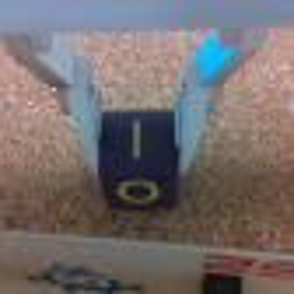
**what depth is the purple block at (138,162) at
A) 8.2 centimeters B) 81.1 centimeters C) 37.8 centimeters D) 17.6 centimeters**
D) 17.6 centimeters

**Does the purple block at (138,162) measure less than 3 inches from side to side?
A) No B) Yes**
B) Yes

